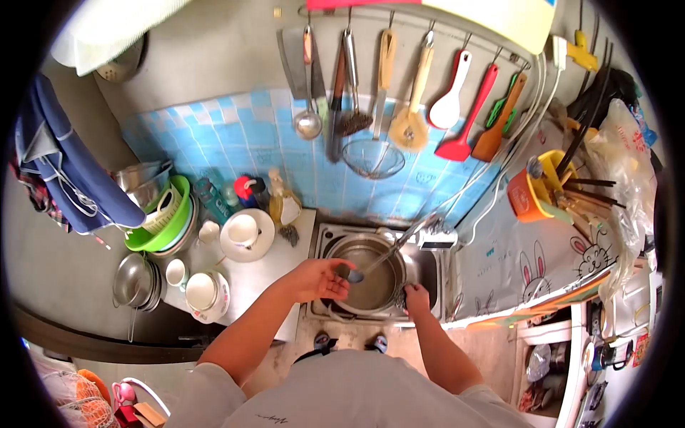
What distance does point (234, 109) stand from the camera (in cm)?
48.5

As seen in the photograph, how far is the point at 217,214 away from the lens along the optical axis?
0.73 meters

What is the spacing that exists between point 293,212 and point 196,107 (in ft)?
1.64

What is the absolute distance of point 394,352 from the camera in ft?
4.36

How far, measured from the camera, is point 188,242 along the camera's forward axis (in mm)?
715

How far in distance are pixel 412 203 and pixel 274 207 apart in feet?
1.64

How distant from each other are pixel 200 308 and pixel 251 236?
317 millimetres

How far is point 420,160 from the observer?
596 millimetres

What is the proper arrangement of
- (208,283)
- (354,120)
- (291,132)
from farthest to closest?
1. (208,283)
2. (291,132)
3. (354,120)

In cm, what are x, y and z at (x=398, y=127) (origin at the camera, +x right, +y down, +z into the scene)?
(13.5, -20.9, 43.7)

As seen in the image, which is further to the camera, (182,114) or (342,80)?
(182,114)

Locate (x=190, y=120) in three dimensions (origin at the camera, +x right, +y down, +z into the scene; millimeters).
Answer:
(-444, -308, 499)

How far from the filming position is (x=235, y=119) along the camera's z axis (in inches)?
20.27

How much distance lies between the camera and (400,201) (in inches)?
30.19

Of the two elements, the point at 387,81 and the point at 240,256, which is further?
the point at 240,256

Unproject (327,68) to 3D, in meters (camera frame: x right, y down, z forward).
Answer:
(-0.021, -0.326, 0.381)

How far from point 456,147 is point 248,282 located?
79.9 centimetres

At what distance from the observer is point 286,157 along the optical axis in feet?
2.11

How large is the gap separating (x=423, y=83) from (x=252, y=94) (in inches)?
15.39

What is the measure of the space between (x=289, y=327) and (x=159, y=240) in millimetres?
1052

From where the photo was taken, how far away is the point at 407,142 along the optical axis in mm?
457

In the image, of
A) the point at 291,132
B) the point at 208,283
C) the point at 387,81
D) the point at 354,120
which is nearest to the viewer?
the point at 387,81
